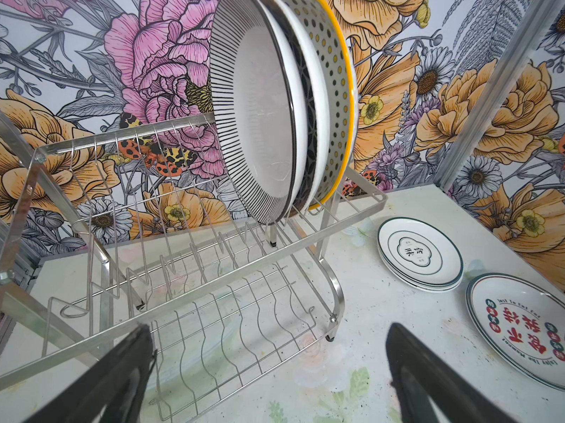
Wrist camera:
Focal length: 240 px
Looking at this photo, what's the depth of the round ceramic plates at pixel (255, 121)? [cm] Number only.
Answer: 29.1
Looking at this photo, what's the depth of pixel (436, 357)? [cm] Number only.
Answer: 8.0
Looking at this photo, what's the depth of pixel (208, 175)? [cm] Number only.
Answer: 55.3
Looking at this photo, what's the depth of pixel (241, 54)? [cm] Number only.
Answer: 25.3
Looking at this photo, what's the depth of pixel (518, 307)? [cm] Number only.
Answer: 51.8
